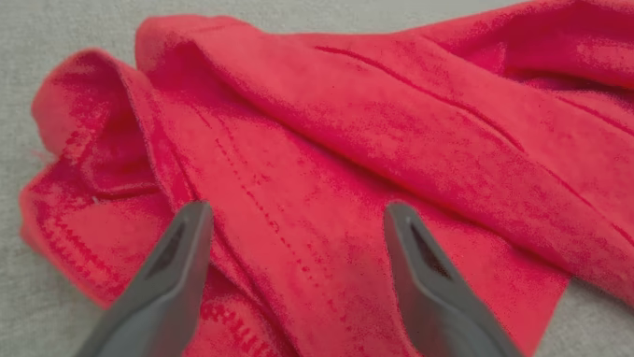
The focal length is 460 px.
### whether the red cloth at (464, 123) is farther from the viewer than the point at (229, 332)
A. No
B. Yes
B

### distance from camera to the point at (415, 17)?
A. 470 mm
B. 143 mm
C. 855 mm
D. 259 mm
D

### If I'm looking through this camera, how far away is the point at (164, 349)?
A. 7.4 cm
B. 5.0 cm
A

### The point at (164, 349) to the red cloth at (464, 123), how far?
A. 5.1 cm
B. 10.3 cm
B

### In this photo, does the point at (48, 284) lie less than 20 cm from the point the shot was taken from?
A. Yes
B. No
A

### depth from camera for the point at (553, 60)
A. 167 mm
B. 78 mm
A

